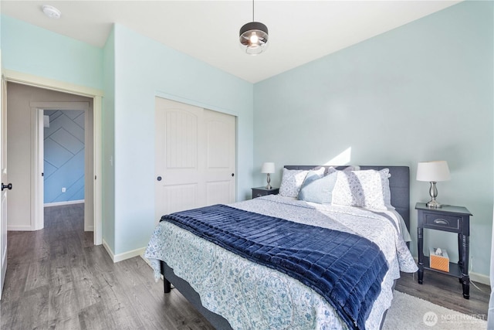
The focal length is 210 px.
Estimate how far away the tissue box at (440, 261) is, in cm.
199.6
